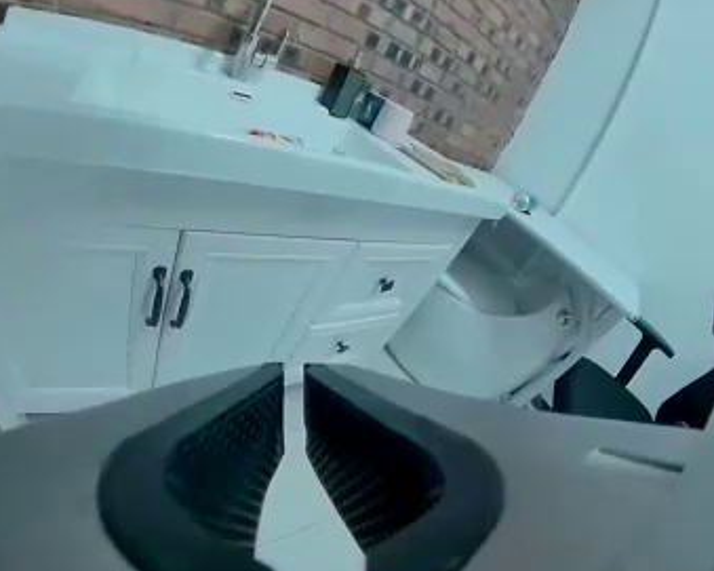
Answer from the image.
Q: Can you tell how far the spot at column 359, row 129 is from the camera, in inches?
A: 28.6 inches
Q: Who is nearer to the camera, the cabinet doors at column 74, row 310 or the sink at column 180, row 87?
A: the cabinet doors
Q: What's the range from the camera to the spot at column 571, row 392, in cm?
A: 95.1 centimeters
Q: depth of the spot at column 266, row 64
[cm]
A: 57.8 centimeters
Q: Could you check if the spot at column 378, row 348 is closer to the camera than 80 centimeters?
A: no
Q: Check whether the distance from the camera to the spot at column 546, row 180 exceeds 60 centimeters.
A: yes
